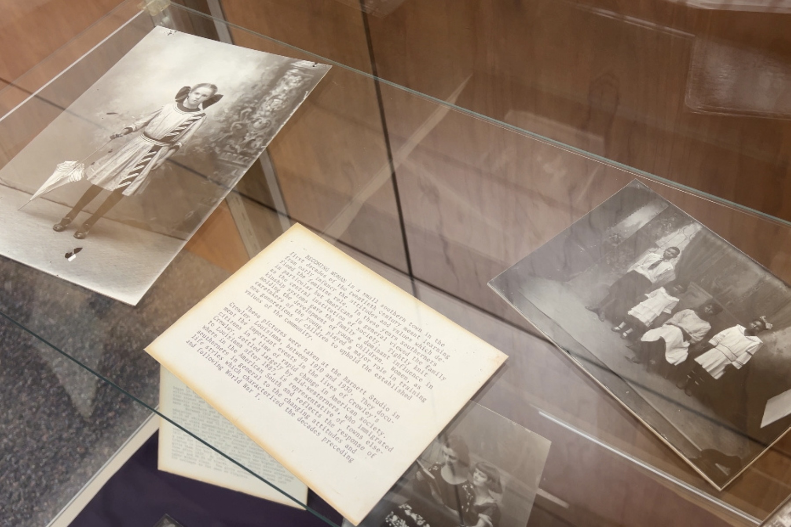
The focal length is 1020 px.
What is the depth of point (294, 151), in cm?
90.4
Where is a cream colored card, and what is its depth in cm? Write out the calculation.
Pixel: (220, 438)
Opposite edges: (160, 407), (297, 505)
Apparent span = √((297 − 160)² + (505 − 407)²) = 168 px
Actual span ≈ 13.0 cm
Distance = focal length × actual span / apparent span = 1020 × 13.0 / 168 = 78.9 cm
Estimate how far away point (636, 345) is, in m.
0.748
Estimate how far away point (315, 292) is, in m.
0.805
